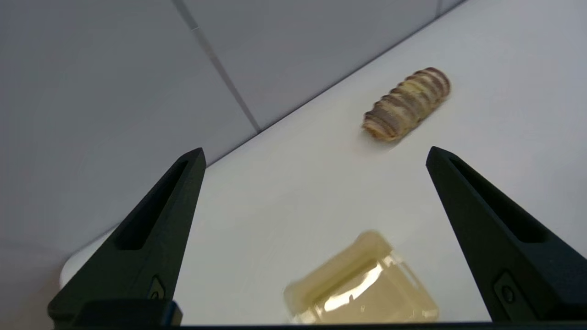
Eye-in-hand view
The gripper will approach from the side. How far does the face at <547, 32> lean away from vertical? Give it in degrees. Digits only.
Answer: 90
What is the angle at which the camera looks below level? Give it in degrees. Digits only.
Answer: 58
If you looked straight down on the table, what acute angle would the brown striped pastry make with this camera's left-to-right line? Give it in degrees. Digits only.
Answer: 38
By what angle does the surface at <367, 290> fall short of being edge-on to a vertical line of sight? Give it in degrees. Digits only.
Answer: 87
